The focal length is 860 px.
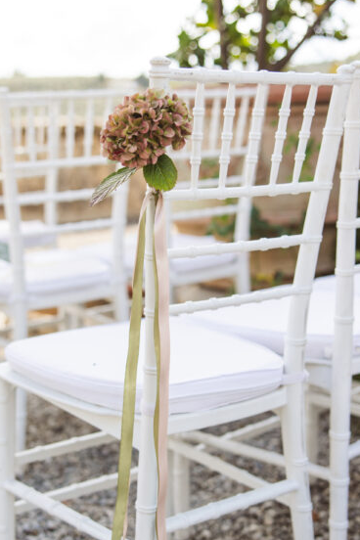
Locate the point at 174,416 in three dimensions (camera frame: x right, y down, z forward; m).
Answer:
(-0.01, 0.24, 1.40)

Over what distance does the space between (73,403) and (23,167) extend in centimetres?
101

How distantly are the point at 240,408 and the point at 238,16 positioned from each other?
7.55ft

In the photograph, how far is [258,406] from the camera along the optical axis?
1.52 metres

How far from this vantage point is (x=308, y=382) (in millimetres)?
1760

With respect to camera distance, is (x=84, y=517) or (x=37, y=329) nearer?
(x=84, y=517)

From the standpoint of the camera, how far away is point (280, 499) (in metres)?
1.62

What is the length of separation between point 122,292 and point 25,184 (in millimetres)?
2896

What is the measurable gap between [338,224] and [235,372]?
0.41 meters

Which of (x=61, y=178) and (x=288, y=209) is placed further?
(x=61, y=178)

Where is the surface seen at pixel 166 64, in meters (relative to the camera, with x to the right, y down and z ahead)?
(-0.02, -0.30, 1.25)

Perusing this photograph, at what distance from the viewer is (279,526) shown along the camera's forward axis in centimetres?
210

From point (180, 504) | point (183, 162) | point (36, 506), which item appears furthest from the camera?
point (183, 162)

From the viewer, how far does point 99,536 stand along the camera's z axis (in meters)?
1.45

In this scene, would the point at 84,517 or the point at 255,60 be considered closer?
the point at 84,517

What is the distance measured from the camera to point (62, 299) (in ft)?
8.05

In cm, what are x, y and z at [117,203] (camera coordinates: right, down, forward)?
(-18, -19, 253)

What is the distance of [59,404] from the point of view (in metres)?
1.53

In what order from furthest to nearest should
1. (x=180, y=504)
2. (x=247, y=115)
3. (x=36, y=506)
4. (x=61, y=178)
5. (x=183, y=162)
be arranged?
(x=61, y=178) → (x=183, y=162) → (x=247, y=115) → (x=180, y=504) → (x=36, y=506)

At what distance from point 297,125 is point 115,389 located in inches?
87.2

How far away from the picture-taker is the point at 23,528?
207cm

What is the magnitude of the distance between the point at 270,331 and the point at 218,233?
1.61m

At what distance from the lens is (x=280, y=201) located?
3.48 meters
